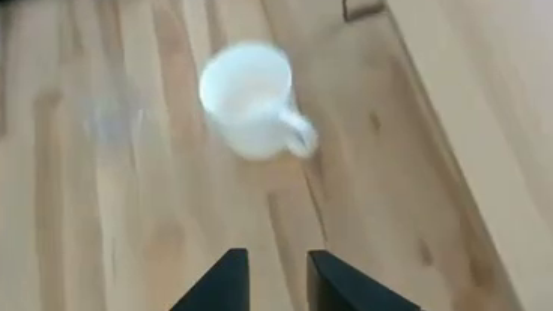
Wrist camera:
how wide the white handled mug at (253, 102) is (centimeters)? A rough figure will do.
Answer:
8 cm
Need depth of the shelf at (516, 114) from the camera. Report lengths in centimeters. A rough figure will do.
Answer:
32 cm
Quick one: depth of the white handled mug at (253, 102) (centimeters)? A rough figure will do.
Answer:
45 cm
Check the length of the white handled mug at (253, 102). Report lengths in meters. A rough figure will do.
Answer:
0.12 m
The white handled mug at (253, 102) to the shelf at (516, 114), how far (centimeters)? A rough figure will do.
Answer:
22 cm
